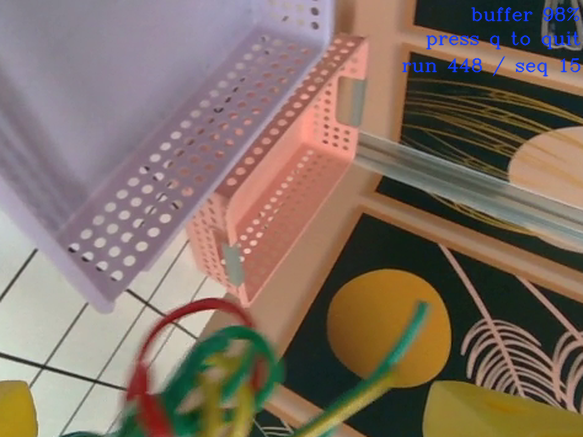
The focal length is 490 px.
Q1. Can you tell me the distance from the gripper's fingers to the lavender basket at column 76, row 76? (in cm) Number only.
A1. 29.6

